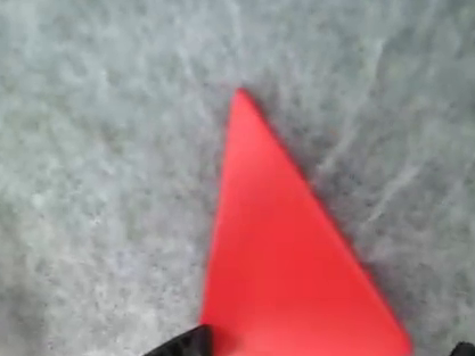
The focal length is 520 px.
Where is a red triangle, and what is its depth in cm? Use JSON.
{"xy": [277, 282], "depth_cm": 10.9}
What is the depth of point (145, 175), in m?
0.110
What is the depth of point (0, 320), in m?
0.126
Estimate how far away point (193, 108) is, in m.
0.103
